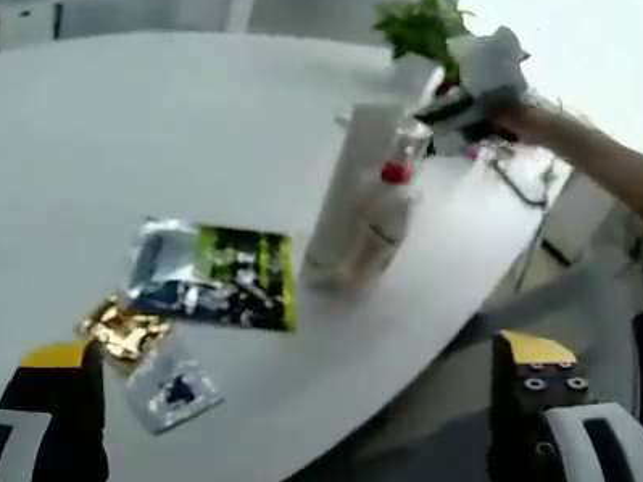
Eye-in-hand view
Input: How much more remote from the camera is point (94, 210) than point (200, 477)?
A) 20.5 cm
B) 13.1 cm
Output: B) 13.1 cm
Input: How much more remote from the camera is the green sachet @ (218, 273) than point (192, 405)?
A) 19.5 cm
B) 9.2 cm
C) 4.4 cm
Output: B) 9.2 cm
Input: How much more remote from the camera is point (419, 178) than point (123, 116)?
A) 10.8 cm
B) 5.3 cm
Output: A) 10.8 cm
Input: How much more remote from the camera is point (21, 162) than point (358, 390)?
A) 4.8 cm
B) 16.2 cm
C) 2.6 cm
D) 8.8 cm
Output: A) 4.8 cm
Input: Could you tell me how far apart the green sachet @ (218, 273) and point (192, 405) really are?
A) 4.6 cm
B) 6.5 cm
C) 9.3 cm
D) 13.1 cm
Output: D) 13.1 cm
